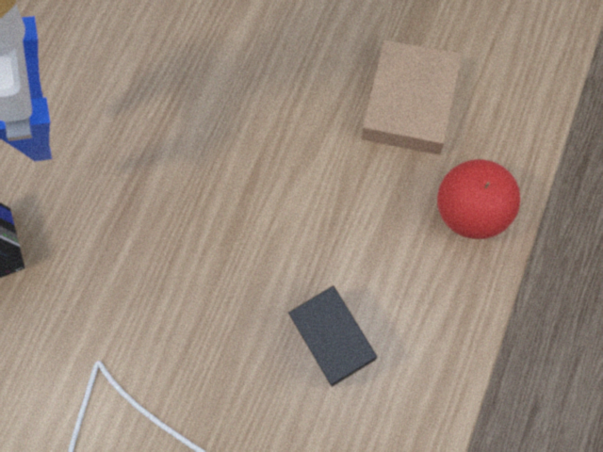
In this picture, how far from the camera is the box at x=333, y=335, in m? 0.53
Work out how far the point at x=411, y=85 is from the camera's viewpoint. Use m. 0.61
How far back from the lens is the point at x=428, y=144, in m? 0.60
